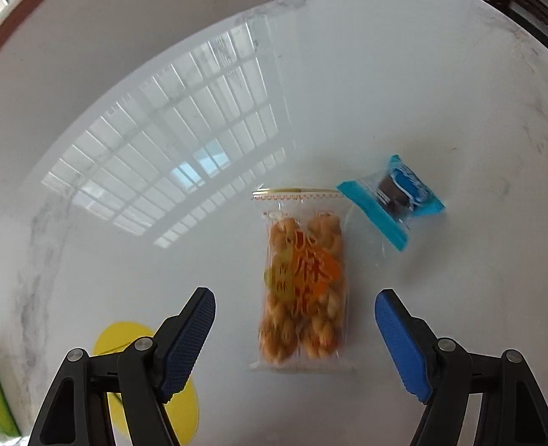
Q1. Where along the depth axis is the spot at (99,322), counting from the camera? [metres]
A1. About 0.150 m.

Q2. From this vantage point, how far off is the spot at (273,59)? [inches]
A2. About 7.8 in.

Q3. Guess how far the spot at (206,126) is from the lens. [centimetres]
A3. About 18.4 cm.

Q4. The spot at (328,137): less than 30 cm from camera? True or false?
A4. True.

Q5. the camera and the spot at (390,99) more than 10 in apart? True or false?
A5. False.

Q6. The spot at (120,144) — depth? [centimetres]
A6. About 20.2 cm.

